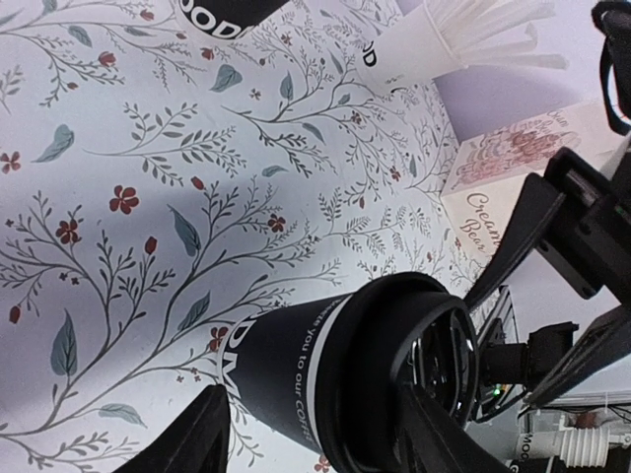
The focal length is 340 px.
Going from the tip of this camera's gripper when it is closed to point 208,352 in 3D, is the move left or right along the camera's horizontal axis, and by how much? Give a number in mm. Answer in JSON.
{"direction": "left", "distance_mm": 60}

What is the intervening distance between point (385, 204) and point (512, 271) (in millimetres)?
190

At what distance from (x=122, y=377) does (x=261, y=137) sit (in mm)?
183

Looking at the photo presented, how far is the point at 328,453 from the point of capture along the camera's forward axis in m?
0.09

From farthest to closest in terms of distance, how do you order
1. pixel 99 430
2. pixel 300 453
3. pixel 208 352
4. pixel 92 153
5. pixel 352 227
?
pixel 352 227 > pixel 300 453 > pixel 208 352 > pixel 92 153 > pixel 99 430

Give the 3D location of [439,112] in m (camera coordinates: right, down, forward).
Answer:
(0.210, -0.198, 0.510)

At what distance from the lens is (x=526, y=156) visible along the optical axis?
373 millimetres

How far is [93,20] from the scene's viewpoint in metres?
0.16

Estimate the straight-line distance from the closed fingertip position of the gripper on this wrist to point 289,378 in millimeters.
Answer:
17

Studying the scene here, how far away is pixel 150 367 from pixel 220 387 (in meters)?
0.09

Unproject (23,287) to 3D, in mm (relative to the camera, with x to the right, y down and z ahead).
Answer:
(-137, 26, 116)

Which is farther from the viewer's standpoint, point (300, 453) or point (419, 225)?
point (419, 225)

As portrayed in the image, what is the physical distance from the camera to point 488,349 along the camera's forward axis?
1.427 ft

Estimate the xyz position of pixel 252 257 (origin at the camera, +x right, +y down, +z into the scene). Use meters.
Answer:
(-0.038, 0.017, 0.213)

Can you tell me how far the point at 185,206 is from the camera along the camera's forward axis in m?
0.19

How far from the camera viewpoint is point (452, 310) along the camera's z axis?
0.386ft

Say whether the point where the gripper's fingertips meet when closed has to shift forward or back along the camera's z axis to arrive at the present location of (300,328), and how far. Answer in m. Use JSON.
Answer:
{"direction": "forward", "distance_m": 0.027}

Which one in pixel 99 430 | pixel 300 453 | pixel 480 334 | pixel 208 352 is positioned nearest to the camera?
pixel 99 430

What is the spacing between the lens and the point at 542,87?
455 millimetres

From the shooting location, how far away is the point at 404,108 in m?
0.42

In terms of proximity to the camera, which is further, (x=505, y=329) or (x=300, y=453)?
(x=505, y=329)

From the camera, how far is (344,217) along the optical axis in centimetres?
28.3

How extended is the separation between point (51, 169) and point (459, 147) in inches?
22.64

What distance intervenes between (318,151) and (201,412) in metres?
0.24

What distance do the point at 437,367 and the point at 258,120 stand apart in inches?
7.97

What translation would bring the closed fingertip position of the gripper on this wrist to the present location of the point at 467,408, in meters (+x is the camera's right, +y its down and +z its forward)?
(0.066, 0.024, 0.027)

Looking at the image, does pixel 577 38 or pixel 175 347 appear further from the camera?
pixel 577 38
